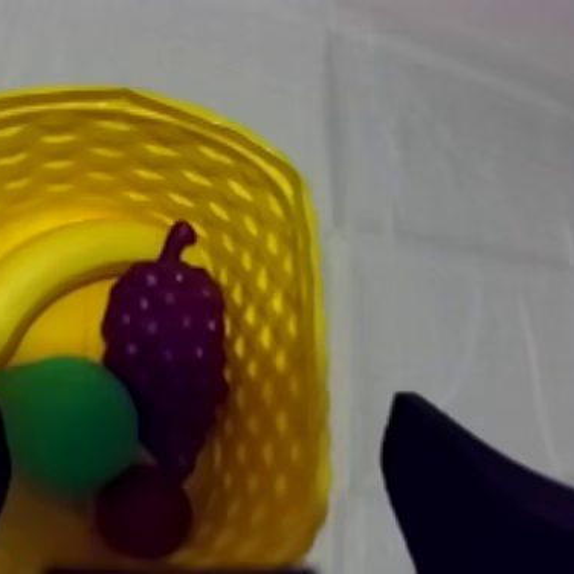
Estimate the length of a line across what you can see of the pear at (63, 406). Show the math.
Physical size ≈ 6.2 cm
Edges: (46, 357), (93, 492)
Size in pixels = √((93 − 46)² + (492 − 357)²) = 143 px
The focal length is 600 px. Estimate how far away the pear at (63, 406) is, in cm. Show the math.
Depth = focal length × physical size ÷ size in pixels = 600 × 6.2 ÷ 143 = 26.0 cm
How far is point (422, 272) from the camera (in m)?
0.385
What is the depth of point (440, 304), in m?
0.382
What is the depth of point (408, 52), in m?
0.451
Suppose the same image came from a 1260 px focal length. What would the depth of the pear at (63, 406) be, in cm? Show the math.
Depth = focal length × physical size ÷ size in pixels = 1260 × 6.2 ÷ 143 = 54.6 cm
